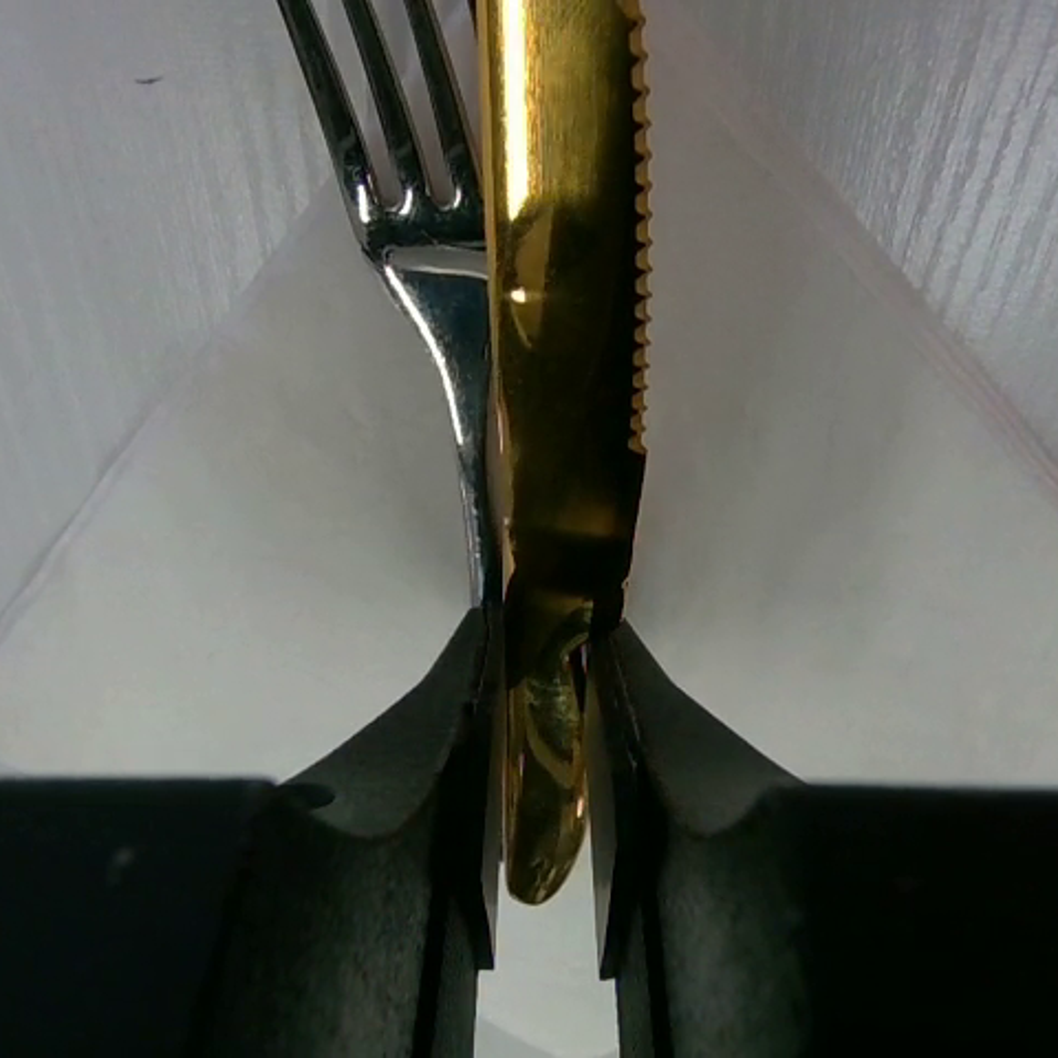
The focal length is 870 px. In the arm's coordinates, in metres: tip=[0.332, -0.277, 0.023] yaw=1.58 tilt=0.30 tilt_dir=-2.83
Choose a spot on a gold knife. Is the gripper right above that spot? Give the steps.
Gold knife: pixel (558, 331)
Spot straight below the gripper: (544, 639)
Gap right in the picture ≈ 0.003 m
Gap up in the picture ≈ 0.059 m
Picture right, in the arm's axes = (cos(yaw), sin(yaw)) = (cos(1.58), sin(1.58)) = (-0.009, 1.000)
Picture up, in the arm's axes = (-sin(yaw), cos(yaw)) = (-1.000, -0.009)
Move = gap right × picture right + gap up × picture up = 0.003 × (-0.009, 1.000) + 0.059 × (-1.000, -0.009) = (-0.059, 0.002) m
Goal = tip + move = (0.332, -0.277) + (-0.059, 0.002) = (0.273, -0.275) m
Distance to move = √((-0.059)² + 0.002²) = 0.059 m
Lined up (within 0.02 m)? 0.059 ≥ 0.02, so no
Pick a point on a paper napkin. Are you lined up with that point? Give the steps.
Paper napkin: pixel (188, 574)
Spot straight below the gripper: (544, 639)
Gap right in the picture ≈ -0.069 m
Gap up in the picture ≈ 0.002 m
Picture right, in the arm's axes = (cos(yaw), sin(yaw)) = (cos(1.58), sin(1.58)) = (-0.009, 1.000)
Picture up, in the arm's axes = (-sin(yaw), cos(yaw)) = (-1.000, -0.009)
Move = gap right × picture right + gap up × picture up = -0.069 × (-0.009, 1.000) + 0.002 × (-1.000, -0.009) = (-0.001, -0.069) m
Goal = tip + move = (0.332, -0.277) + (-0.001, -0.069) = (0.331, -0.346) m
Distance to move = √((-0.001)² + (-0.069)²) = 0.069 m
Lined up (within 0.02 m)? 0.069 ≥ 0.02, so no
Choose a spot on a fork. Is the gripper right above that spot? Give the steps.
Fork: pixel (435, 225)
Spot straight below the gripper: (544, 639)
Gap right in the picture ≈ -0.014 m
Gap up in the picture ≈ 0.069 m
Picture right, in the arm's axes = (cos(yaw), sin(yaw)) = (cos(1.58), sin(1.58)) = (-0.009, 1.000)
Picture up, in the arm's axes = (-sin(yaw), cos(yaw)) = (-1.000, -0.009)
Move = gap right × picture right + gap up × picture up = -0.014 × (-0.009, 1.000) + 0.069 × (-1.000, -0.009) = (-0.069, -0.015) m
Goal = tip + move = (0.332, -0.277) + (-0.069, -0.015) = (0.263, -0.292) m
Distance to move = √((-0.069)² + (-0.015)²) = 0.071 m
Lined up (within 0.02 m)? 0.071 ≥ 0.02, so no
